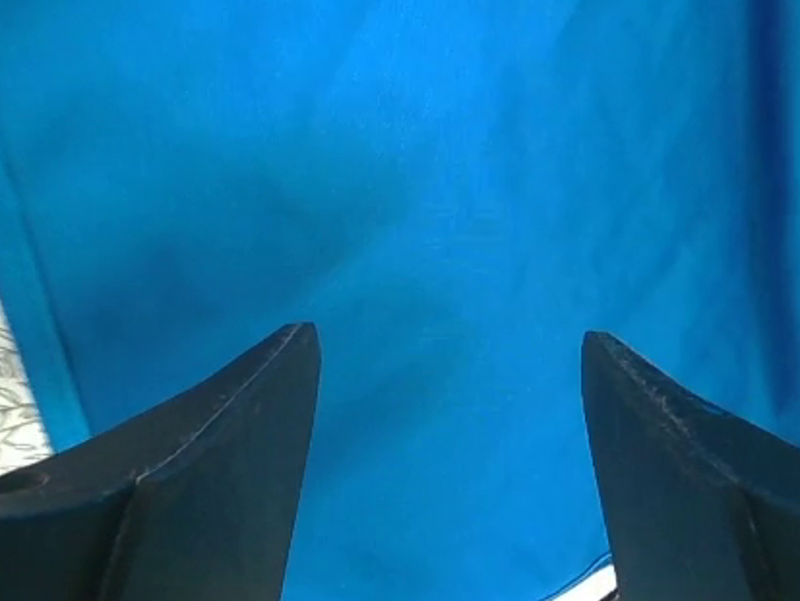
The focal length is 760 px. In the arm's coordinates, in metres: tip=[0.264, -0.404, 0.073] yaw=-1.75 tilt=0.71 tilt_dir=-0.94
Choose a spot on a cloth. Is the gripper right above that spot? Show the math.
Cloth: at (461, 76)
Spot straight below the gripper: (345, 260)
Offset right in the image ~ 0.032 m
Offset up in the image ~ 0.043 m
Image right, in the arm's axes = (cos(yaw), sin(yaw)) = (cos(-1.75), sin(-1.75)) = (-0.178, -0.984)
Image up, in the arm's axes = (-sin(yaw), cos(yaw)) = (0.984, -0.178)
Move = offset right * image right + offset up * image up = 0.032 * (-0.178, -0.984) + 0.043 * (0.984, -0.178) = (0.037, -0.039) m
Target = tip + move = (0.264, -0.404) + (0.037, -0.039) = (0.301, -0.443) m
Distance to move = sqrt(0.037**2 + (-0.039)**2) = 0.054 m
Lined up (within 0.02 m)? 0.054 >= 0.02, so no
